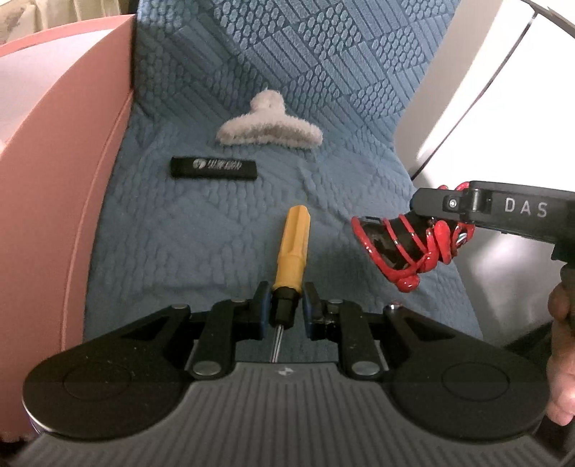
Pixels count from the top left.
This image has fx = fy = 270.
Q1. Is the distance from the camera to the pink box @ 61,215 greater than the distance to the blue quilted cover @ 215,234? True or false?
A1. False.

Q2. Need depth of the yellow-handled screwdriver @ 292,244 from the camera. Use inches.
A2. 6.8 in, roughly.

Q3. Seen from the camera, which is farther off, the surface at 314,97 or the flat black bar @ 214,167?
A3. The surface at 314,97, it's more distant.

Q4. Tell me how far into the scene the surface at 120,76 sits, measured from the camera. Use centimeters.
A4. I'd estimate 19.7 cm.

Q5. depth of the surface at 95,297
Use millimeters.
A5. I'd say 148 mm.

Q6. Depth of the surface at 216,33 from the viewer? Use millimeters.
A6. The camera is 221 mm from the surface at 216,33.

